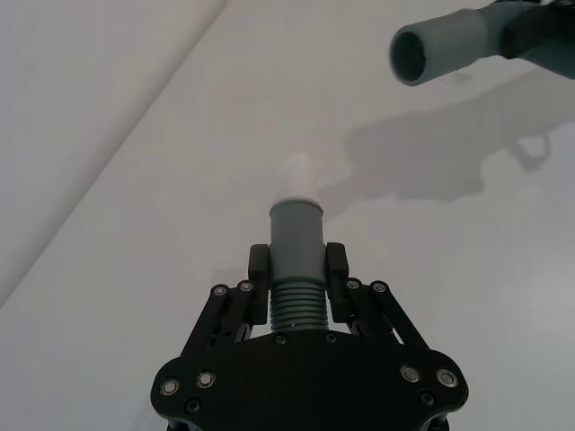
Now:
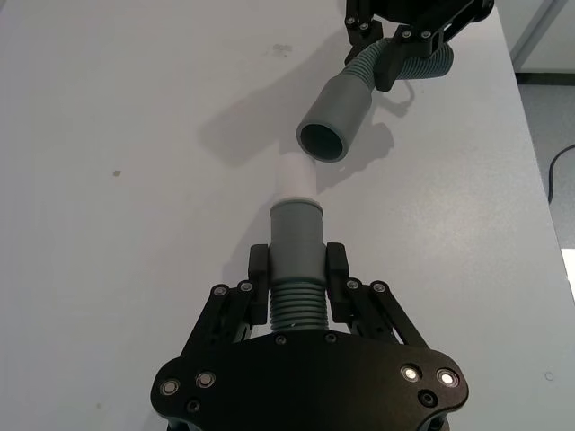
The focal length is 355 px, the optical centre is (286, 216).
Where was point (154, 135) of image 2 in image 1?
[323, 139]
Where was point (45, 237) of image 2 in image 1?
[223, 207]
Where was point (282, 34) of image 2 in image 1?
hidden
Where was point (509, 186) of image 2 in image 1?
out of view
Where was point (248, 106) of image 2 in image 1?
[415, 127]
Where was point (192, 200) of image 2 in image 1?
[349, 204]
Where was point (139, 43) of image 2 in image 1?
[323, 57]
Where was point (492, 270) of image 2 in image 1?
out of view
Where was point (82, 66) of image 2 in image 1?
[273, 72]
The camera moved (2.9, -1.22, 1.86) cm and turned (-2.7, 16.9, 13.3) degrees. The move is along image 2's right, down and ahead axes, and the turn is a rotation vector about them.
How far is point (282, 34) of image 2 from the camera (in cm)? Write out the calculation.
Match in image 1: hidden, so can't triangulate
Depth ≈ 34.6 cm
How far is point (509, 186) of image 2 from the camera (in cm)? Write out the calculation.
Match in image 1: out of view, so can't triangulate
Depth ≈ 27.0 cm
